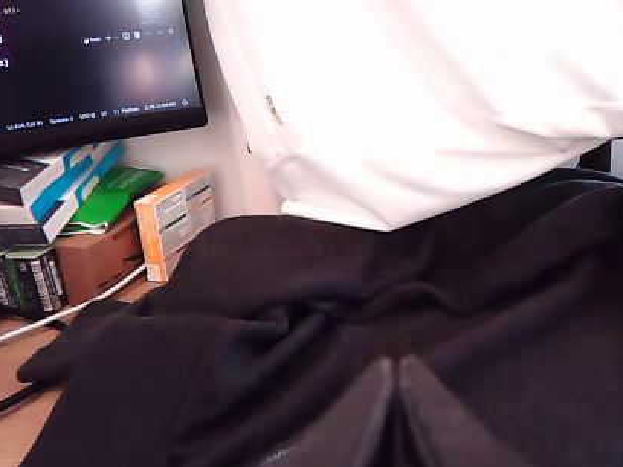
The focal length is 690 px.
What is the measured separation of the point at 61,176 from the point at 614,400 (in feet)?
1.510

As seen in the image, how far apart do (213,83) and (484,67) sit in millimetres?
283

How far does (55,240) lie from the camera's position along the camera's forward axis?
23.14 inches

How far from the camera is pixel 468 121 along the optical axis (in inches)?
17.76

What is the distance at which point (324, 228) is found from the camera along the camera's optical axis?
513mm

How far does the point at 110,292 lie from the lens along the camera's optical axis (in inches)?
23.48

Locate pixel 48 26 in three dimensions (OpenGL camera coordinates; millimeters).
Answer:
(-201, 159, -548)

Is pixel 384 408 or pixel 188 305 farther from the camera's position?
pixel 188 305

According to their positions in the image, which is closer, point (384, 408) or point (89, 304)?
point (384, 408)

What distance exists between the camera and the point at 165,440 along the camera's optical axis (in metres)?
0.378

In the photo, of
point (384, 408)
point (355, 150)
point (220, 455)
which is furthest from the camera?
point (355, 150)

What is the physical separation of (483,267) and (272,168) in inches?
6.70

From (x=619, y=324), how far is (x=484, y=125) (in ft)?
0.510

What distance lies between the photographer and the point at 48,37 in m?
0.551

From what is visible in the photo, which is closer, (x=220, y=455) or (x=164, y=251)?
(x=220, y=455)

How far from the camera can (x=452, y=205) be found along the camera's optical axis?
0.489m

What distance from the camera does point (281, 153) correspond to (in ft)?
1.651

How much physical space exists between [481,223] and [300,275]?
0.460ft

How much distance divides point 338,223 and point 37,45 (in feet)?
0.889

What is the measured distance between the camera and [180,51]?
1.898 feet

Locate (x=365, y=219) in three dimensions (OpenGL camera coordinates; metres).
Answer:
(0.040, 0.011, -0.504)

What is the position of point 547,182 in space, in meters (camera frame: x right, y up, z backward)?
(0.173, 0.038, -0.496)

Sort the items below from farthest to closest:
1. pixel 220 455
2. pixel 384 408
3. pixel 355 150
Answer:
pixel 355 150 → pixel 220 455 → pixel 384 408
